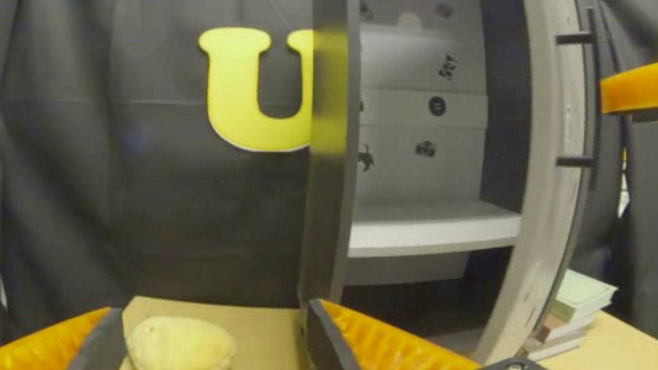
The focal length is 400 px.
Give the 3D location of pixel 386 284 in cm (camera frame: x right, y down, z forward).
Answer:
(13.5, 24.8, 84.3)

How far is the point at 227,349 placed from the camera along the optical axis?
626 millimetres

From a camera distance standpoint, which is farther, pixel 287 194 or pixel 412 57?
pixel 287 194

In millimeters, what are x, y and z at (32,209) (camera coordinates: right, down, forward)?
(-709, 101, 767)

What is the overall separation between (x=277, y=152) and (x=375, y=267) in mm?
363

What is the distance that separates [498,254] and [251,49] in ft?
2.46

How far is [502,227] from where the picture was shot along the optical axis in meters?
0.62

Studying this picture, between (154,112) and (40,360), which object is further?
(154,112)

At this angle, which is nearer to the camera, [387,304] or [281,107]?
[387,304]

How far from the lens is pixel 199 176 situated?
2.837 ft

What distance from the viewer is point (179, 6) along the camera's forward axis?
2.682 ft

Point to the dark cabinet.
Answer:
(333, 99)

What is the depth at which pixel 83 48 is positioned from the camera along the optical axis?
764mm

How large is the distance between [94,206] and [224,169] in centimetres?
34.2

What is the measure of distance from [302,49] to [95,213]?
0.68 metres

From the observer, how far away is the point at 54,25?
723mm

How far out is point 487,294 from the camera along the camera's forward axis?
0.76 metres

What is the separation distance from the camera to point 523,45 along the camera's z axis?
0.65m
